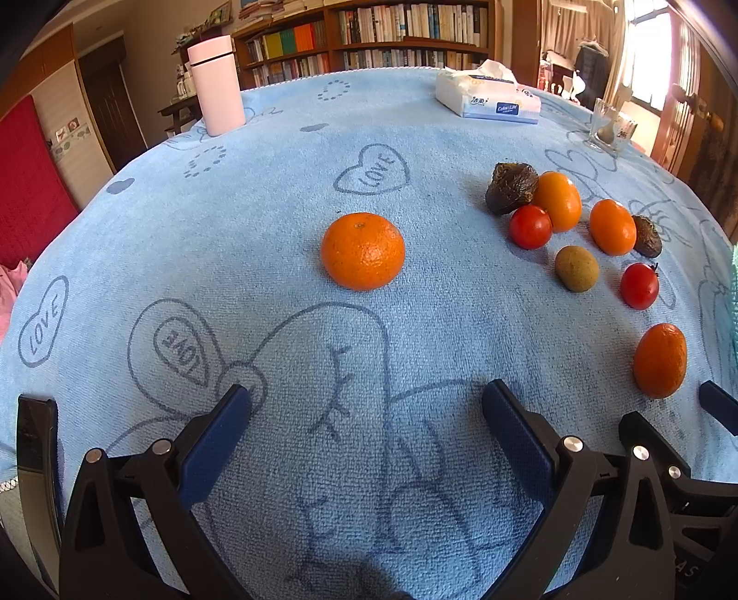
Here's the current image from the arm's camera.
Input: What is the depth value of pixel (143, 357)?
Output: Roughly 11.7 cm
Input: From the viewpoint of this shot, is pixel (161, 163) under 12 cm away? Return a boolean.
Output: False
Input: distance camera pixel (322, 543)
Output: Roughly 7.2 cm
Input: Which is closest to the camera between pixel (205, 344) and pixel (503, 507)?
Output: Pixel (503, 507)
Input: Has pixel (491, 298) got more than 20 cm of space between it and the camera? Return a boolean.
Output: False
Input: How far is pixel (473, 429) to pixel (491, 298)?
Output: Roughly 6.5 cm
